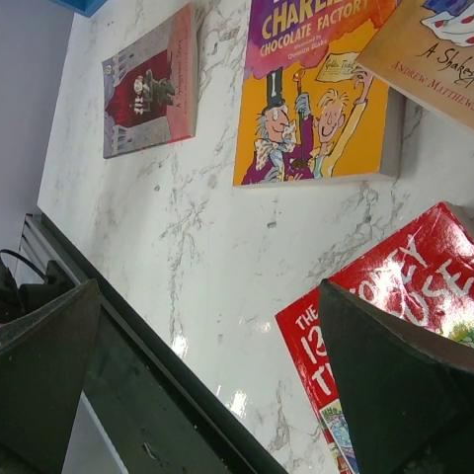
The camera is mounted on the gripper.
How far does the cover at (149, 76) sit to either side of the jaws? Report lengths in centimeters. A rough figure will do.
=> 7 centimeters left
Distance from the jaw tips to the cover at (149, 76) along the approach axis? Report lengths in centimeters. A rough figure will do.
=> 34 centimeters
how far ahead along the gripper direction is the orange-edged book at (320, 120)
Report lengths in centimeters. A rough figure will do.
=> 13 centimeters
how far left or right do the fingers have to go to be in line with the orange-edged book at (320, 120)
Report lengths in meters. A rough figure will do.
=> 0.07 meters right
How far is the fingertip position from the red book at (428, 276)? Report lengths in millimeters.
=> 113 millimeters
